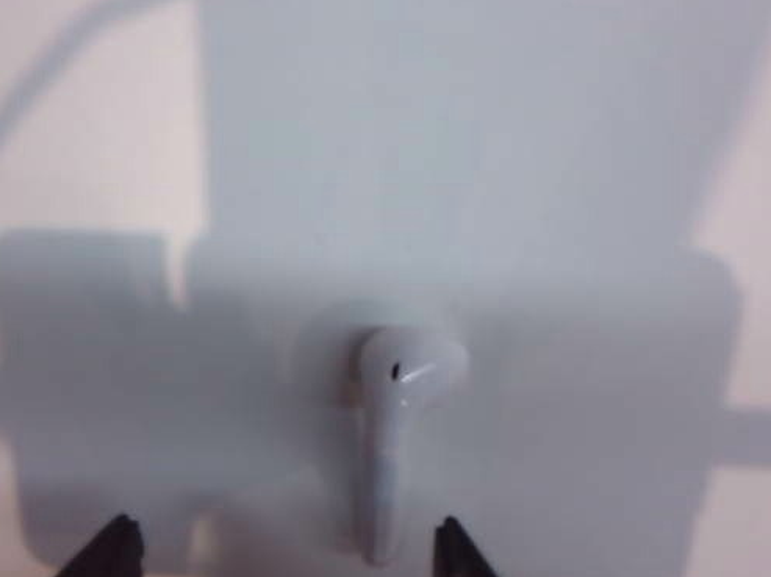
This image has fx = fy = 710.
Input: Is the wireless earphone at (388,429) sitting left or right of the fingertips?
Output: right
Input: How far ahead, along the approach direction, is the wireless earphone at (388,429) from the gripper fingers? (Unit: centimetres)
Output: 2.9
